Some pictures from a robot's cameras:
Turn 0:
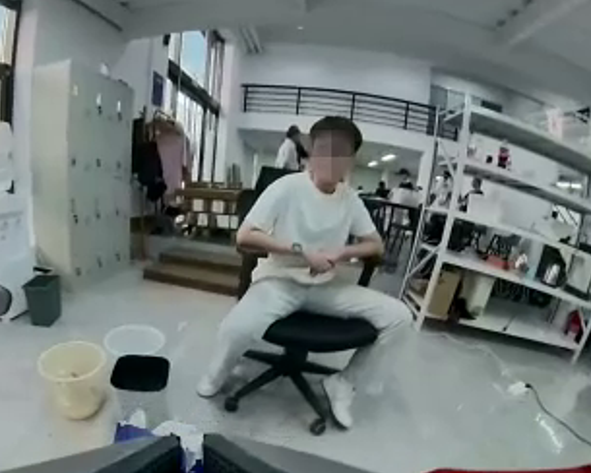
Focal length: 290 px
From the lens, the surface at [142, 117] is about 9 feet away.
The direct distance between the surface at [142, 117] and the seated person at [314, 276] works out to 9 feet.
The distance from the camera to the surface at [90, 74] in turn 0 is 6 feet.
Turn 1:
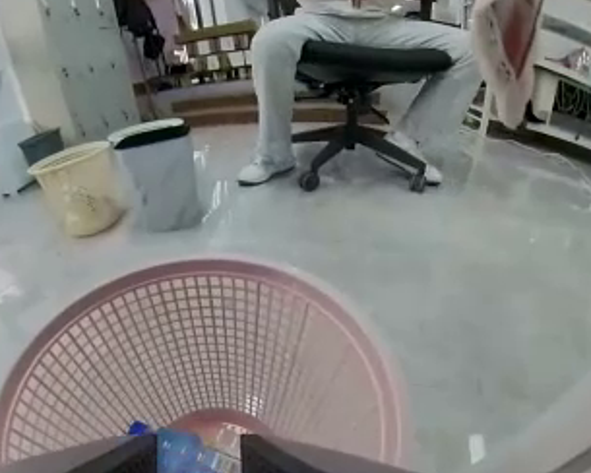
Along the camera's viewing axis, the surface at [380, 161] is 5 feet out.
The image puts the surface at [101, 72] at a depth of 6 feet.
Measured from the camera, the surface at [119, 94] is 7 feet away.
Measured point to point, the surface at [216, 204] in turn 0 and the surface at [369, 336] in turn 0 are 9 feet apart.
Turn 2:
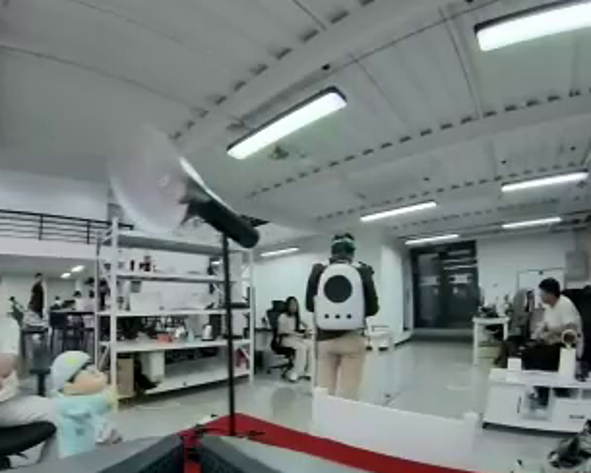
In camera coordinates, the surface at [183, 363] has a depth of 11 feet.
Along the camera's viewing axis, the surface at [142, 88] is 7 feet out.
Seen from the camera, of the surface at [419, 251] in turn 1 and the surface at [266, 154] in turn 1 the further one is the surface at [266, 154] in turn 1.
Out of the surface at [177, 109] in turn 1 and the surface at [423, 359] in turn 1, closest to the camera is the surface at [423, 359] in turn 1.
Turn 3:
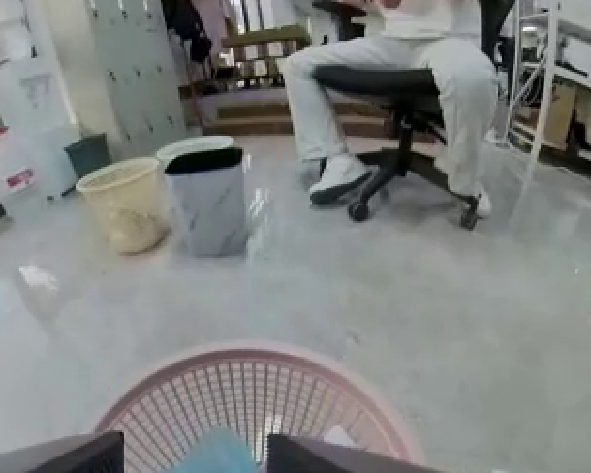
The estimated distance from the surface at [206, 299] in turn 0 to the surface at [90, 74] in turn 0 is 7 feet.
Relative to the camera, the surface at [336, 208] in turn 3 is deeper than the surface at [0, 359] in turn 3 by 2 feet.
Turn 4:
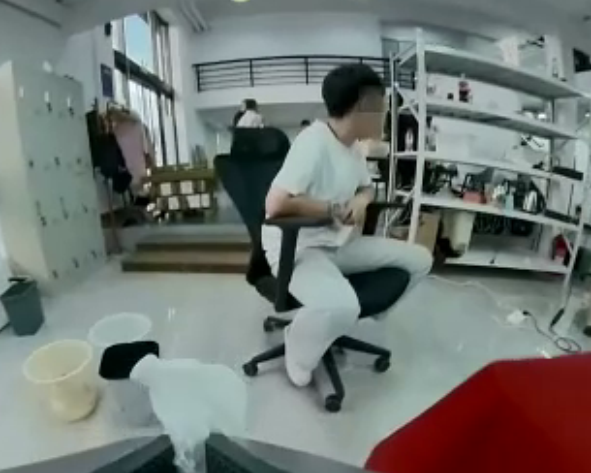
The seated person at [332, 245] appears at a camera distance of 4 feet.
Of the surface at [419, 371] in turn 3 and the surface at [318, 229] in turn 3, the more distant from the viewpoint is the surface at [318, 229] in turn 3.
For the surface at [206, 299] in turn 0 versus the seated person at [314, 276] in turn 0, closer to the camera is the seated person at [314, 276] in turn 0.
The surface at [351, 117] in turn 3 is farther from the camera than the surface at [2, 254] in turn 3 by 5 feet.
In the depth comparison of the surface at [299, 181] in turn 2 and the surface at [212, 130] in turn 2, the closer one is the surface at [212, 130] in turn 2.
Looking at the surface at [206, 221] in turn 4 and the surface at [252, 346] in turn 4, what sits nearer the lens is the surface at [252, 346] in turn 4.
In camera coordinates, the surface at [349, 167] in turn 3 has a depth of 4 feet.
